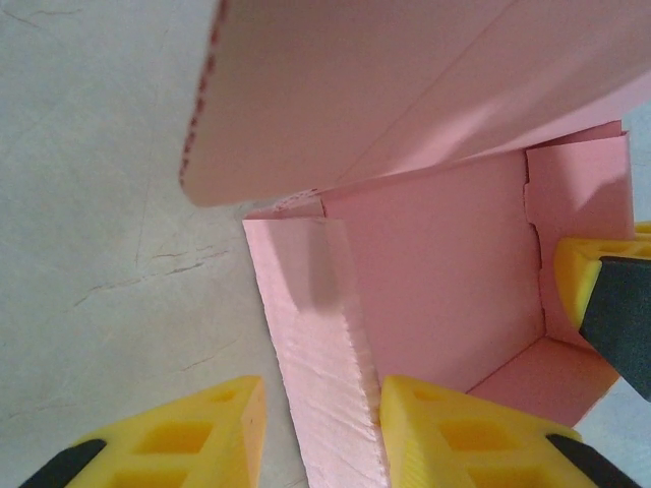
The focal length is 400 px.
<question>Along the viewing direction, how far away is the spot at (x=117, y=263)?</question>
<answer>9.9 cm</answer>
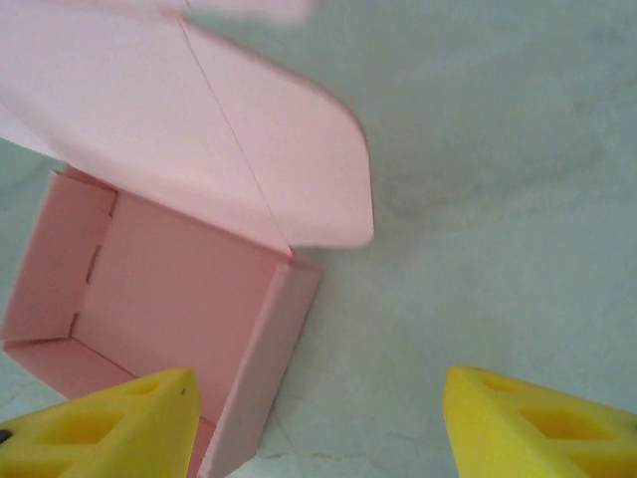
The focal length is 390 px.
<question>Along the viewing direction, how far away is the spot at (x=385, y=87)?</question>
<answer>20.1 cm</answer>
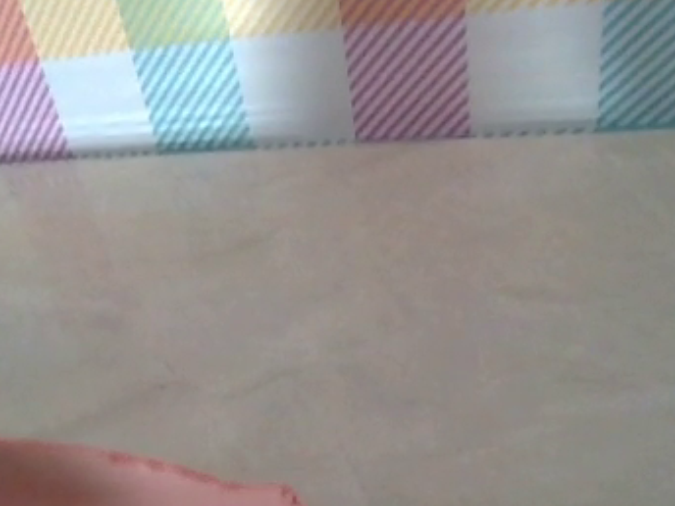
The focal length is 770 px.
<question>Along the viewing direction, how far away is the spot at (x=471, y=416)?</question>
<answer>34.3 cm</answer>
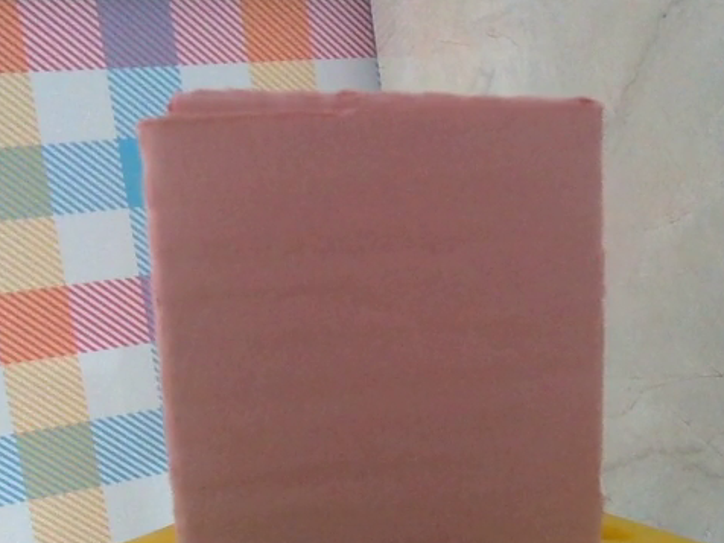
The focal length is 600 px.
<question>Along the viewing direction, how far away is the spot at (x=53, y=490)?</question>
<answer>75.9 cm</answer>
